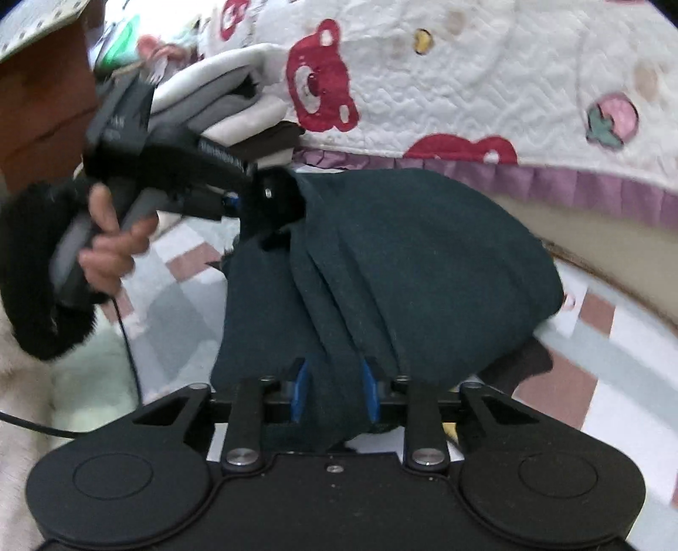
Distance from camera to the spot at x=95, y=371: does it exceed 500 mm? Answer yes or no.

No

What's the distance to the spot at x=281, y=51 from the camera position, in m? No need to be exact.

The spot at x=281, y=51 sits about 0.44 m away.

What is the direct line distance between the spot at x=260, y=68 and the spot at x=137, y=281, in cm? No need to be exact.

Best guess: 42 cm.

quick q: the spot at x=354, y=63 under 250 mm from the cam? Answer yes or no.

No

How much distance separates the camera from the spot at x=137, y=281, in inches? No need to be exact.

14 in.

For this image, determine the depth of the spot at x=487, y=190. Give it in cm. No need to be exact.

The spot at x=487, y=190 sits about 39 cm away.

